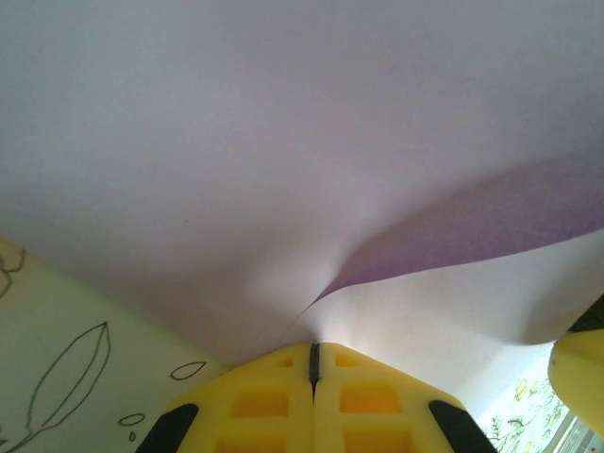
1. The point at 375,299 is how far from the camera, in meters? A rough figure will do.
0.10
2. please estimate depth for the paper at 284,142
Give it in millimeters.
74
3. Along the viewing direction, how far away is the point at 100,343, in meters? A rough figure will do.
0.06
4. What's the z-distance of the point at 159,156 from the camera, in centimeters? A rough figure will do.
6
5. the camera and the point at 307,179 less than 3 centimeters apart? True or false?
false
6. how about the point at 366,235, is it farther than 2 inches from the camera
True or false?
true
